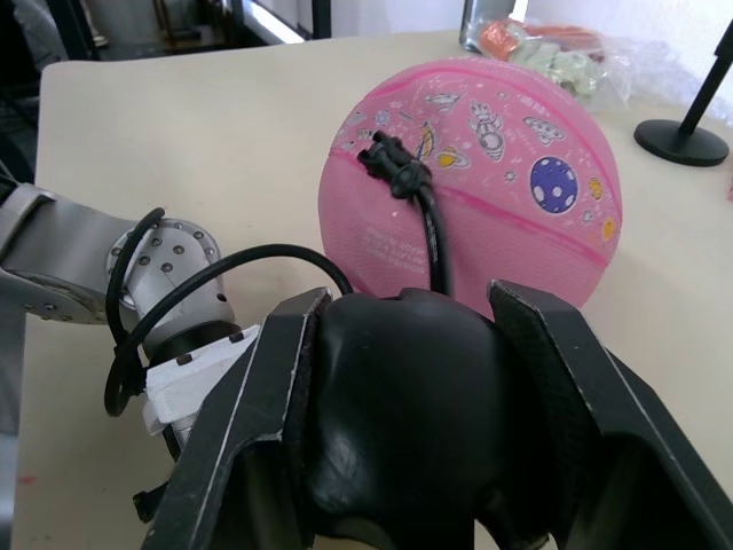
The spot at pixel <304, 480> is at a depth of 6.2 cm.
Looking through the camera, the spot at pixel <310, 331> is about 7.4 cm away.
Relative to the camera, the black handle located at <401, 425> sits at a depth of 6.3 cm.
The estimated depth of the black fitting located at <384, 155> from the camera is 20.8 cm.
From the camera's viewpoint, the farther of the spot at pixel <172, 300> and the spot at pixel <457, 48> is the spot at pixel <457, 48>.
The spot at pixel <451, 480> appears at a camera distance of 6.0 cm.
